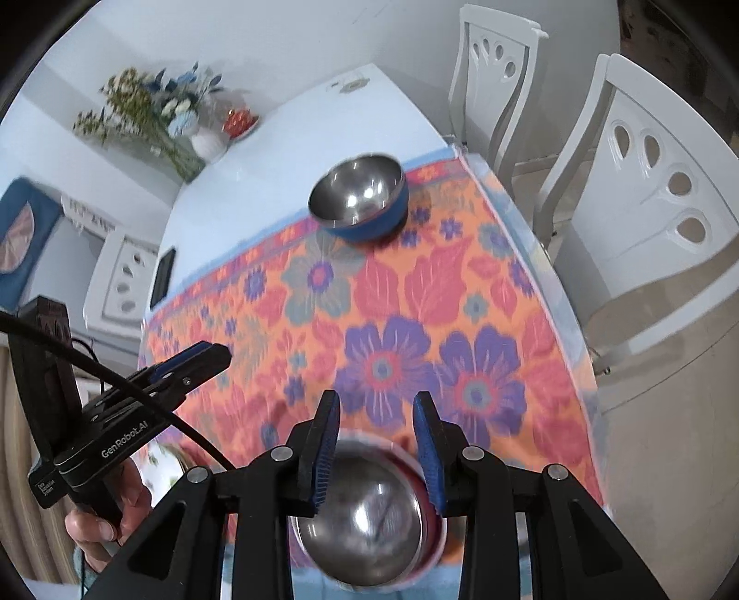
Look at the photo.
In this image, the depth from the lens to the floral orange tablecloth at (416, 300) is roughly 293mm.
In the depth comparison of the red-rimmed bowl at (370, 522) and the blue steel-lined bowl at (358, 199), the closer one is the red-rimmed bowl.
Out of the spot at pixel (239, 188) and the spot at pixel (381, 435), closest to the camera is the spot at pixel (381, 435).
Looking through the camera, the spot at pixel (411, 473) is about 179mm away.
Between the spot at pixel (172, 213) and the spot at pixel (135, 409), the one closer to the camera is the spot at pixel (135, 409).
